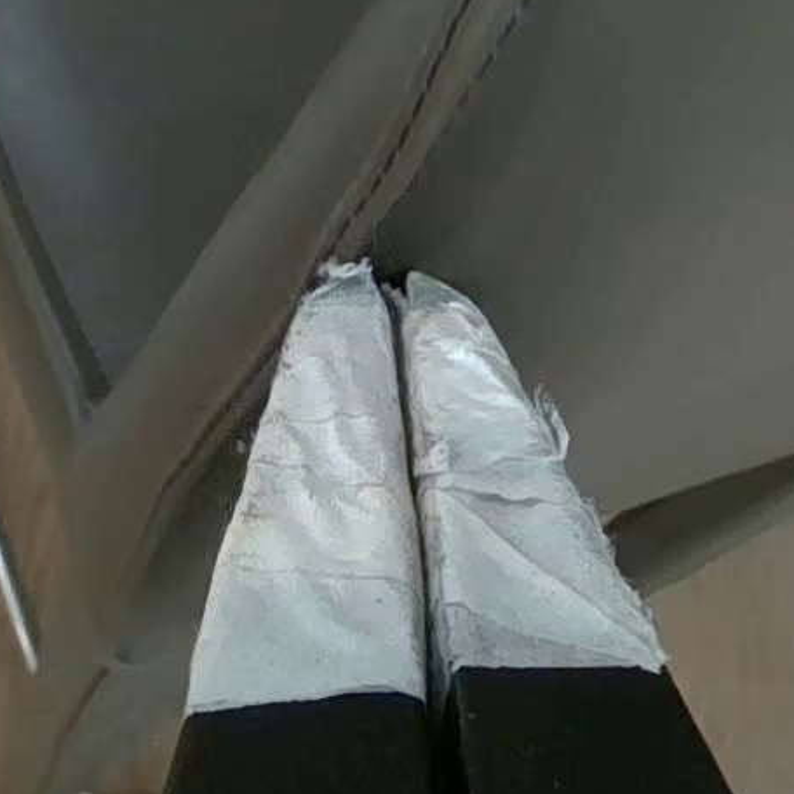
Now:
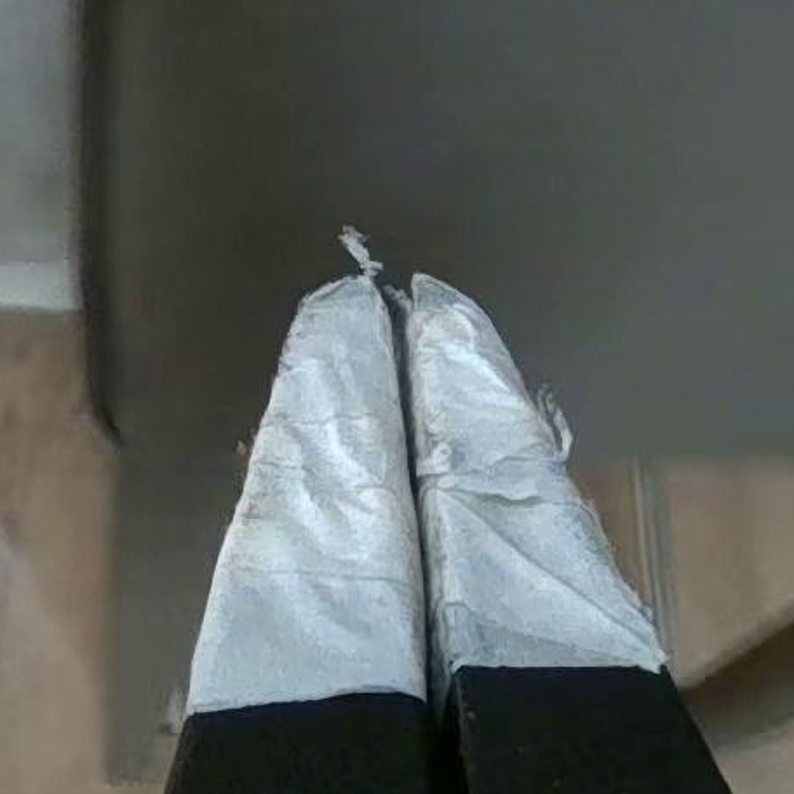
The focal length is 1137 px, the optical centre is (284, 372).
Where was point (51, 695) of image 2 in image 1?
out of view
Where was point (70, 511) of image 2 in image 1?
out of view
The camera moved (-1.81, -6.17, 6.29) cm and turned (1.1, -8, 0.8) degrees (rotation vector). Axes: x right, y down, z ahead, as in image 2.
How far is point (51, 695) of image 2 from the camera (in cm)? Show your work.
In image 1: out of view, so can't triangulate
Depth by eye ≈ 75.5 cm
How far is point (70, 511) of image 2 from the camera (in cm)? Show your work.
In image 1: out of view, so can't triangulate
Depth by eye ≈ 81.4 cm
